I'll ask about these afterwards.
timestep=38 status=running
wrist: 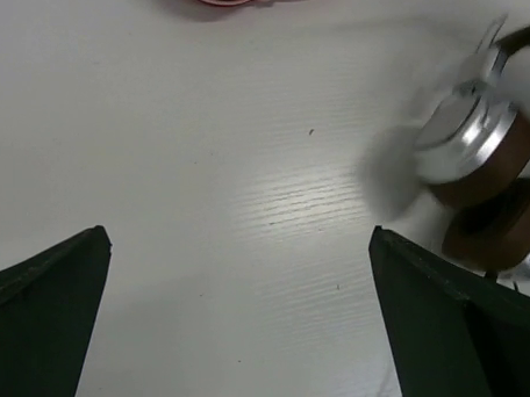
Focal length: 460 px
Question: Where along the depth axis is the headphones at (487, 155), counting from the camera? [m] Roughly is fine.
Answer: 0.28 m

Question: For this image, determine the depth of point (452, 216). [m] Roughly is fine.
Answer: 0.36 m

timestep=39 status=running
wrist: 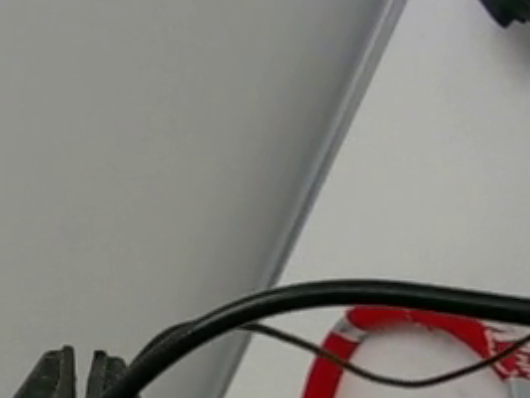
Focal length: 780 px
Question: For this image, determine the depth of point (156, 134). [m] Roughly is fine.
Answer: 0.61 m

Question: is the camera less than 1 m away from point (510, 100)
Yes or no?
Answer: yes

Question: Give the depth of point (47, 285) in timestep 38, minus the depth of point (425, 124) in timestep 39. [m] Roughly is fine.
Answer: -0.47 m

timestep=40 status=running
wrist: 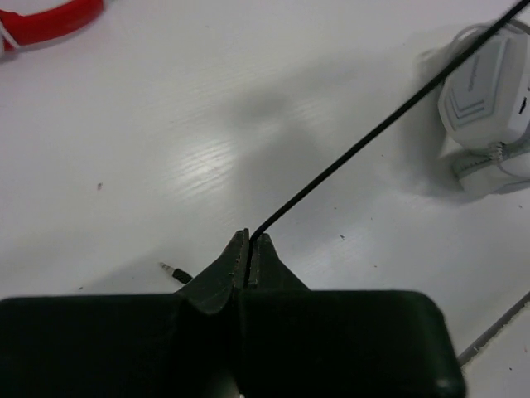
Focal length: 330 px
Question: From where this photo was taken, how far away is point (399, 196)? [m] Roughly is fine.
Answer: 0.34 m

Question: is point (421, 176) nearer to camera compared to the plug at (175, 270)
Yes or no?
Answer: no

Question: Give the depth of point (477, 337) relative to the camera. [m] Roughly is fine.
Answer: 0.38 m

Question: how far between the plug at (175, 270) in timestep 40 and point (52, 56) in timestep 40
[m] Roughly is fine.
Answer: 0.19 m

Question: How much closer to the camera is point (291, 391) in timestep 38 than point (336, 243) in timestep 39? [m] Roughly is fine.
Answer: 0.28 m

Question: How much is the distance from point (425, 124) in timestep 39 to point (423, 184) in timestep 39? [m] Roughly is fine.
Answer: 0.04 m

